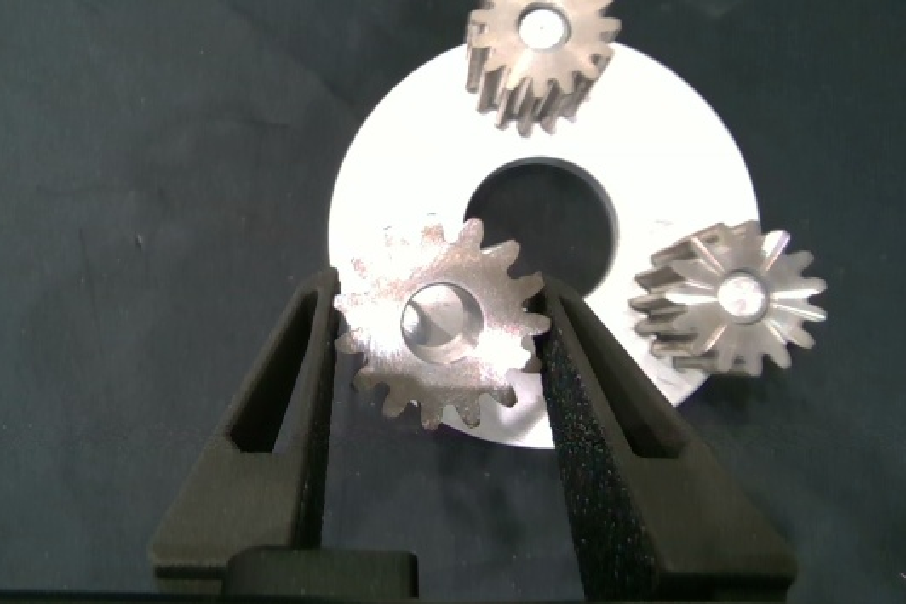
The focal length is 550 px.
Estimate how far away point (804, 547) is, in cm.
17.6
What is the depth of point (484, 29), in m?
0.156
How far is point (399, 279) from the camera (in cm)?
10.6
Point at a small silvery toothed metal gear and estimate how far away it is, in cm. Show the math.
Location: (726, 308)
Edges: (728, 227), (728, 373)
Apparent span = 373 - 227 = 146 px
Physical span ≈ 3.9 cm
Distance = focal length * physical span / apparent span = 550 * 3.9 / 146 = 14.7 cm
